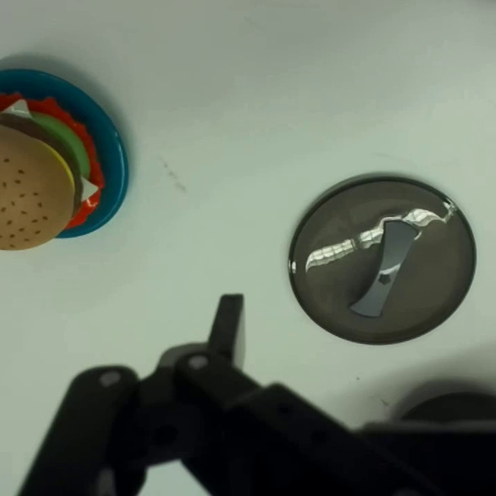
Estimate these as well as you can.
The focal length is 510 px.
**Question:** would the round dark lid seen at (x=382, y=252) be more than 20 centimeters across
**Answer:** No

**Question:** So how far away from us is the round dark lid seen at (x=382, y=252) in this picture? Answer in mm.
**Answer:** About 299 millimeters from the camera.

